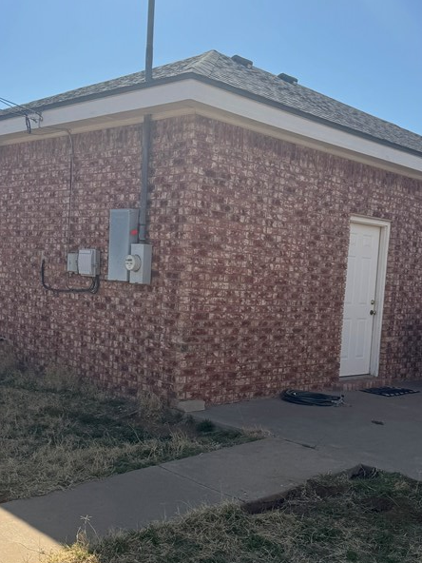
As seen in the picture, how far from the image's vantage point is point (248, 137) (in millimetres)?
8148

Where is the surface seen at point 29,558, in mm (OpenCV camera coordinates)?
(-989, 1514, 3795)

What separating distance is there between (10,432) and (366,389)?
5317 millimetres

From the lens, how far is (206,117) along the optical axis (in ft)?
25.2

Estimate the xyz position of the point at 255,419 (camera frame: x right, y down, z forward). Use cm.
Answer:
(46, 145, 727)

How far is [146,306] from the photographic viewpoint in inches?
320

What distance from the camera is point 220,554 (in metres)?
3.97

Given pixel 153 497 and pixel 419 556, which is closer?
pixel 419 556

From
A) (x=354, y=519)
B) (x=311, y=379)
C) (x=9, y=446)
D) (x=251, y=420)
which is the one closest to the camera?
(x=354, y=519)

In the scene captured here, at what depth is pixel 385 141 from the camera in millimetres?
9351

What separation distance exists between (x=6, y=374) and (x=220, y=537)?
20.5 ft

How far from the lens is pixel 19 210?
1042 centimetres

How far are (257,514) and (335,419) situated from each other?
3.00m

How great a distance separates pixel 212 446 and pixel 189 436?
1.66 feet

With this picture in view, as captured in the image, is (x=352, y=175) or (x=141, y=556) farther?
(x=352, y=175)

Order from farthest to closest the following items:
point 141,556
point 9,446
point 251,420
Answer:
point 251,420
point 9,446
point 141,556

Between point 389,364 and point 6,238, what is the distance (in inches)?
238

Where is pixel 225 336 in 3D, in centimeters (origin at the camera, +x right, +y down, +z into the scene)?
(17, 63, 801)

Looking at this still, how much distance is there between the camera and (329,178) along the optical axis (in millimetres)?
9231

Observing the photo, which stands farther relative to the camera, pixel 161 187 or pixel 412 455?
pixel 161 187

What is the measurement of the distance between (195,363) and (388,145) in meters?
4.06

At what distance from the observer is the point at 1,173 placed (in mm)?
10865

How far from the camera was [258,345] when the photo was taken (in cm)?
840
